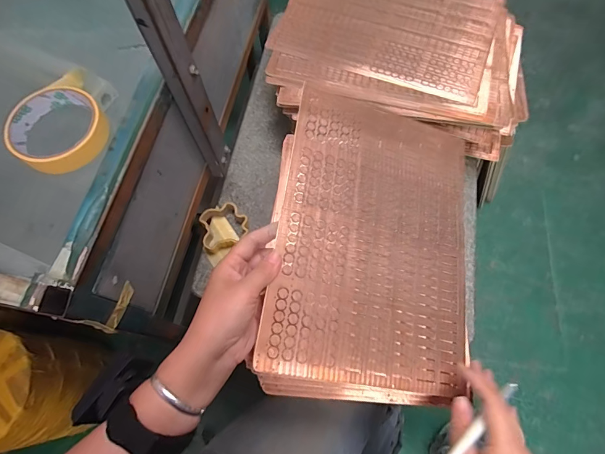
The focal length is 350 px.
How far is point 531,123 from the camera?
47.52 inches

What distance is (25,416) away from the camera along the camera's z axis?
64.3cm

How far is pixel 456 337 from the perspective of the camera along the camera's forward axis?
0.414m

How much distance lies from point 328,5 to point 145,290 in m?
0.526

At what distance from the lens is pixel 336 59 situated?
55.1 cm

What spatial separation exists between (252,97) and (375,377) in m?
0.523

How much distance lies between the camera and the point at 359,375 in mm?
353

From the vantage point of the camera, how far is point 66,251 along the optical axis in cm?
30.4

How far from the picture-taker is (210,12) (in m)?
0.468

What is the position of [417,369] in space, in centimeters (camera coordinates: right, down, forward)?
(12.4, 15.4, 38.1)

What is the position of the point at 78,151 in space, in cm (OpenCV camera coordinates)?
(-20.4, -6.9, 32.1)

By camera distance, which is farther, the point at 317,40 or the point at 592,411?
the point at 592,411

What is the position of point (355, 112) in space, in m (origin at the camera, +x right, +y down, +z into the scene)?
(0.066, -0.142, 0.439)

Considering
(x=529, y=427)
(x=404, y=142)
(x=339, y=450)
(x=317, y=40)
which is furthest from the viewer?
(x=529, y=427)

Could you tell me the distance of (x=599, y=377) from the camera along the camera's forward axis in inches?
36.12

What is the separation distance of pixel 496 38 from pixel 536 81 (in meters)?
0.997

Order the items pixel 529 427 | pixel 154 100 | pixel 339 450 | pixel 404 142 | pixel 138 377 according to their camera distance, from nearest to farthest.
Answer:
1. pixel 138 377
2. pixel 154 100
3. pixel 404 142
4. pixel 339 450
5. pixel 529 427

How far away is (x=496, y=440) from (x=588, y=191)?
43.79 inches

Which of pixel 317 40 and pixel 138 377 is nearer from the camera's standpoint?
pixel 138 377

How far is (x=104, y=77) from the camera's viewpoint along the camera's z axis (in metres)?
0.535

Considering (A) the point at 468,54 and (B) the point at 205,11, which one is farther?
(A) the point at 468,54

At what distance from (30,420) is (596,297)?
1392 mm

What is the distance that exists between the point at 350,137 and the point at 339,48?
21.8 centimetres
